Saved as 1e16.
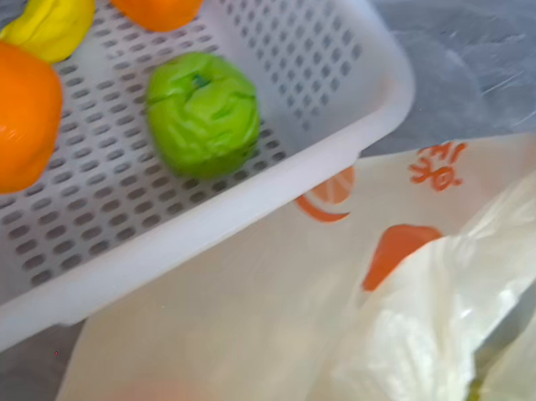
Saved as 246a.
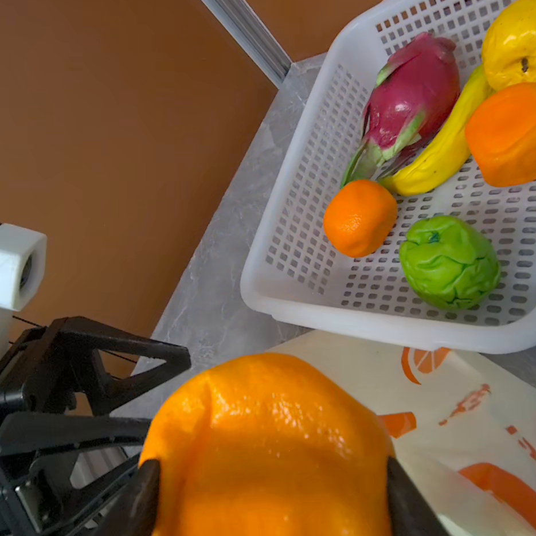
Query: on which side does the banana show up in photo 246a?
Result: right
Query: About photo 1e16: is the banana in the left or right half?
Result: left
